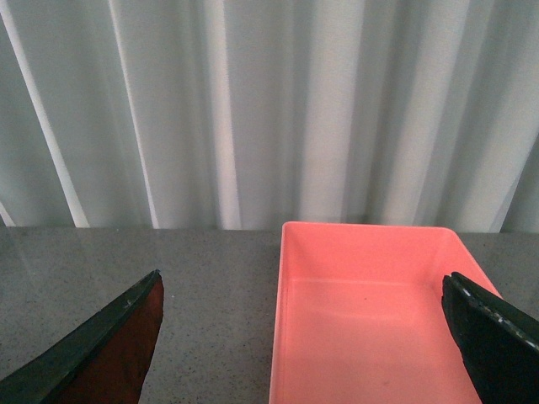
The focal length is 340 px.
Should you shift left or right to be lined up with the bin located at x=370, y=253?
right
Estimate the distance between the camera and the bin located at x=370, y=253. [centimetres] Digits only.
49.6
